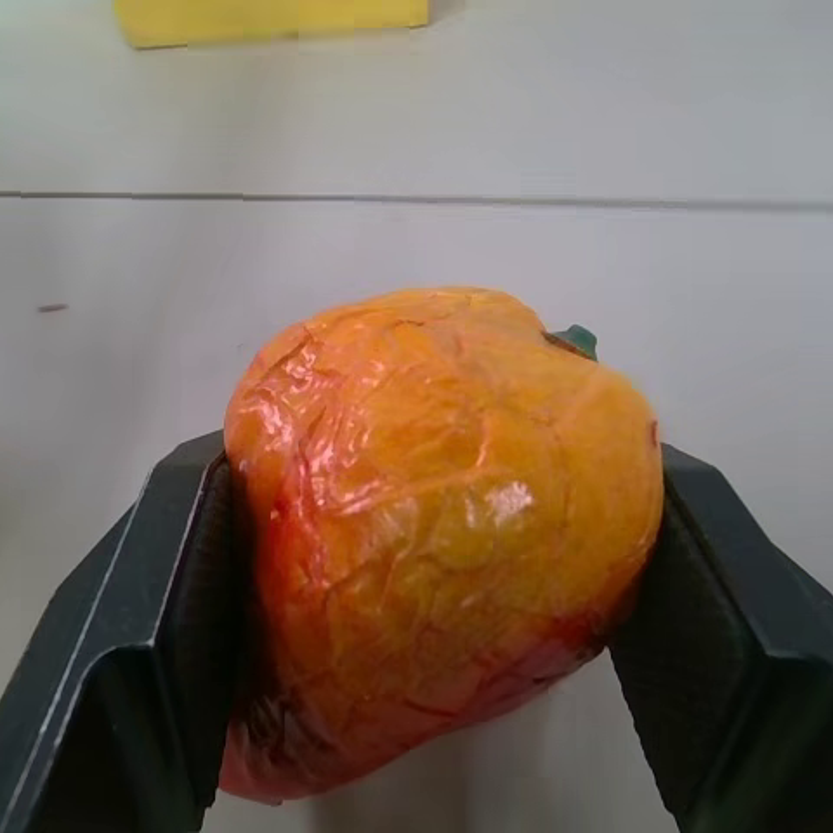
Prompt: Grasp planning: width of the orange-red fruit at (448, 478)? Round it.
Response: around 4cm

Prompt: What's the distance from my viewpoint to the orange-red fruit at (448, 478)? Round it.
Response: around 6cm

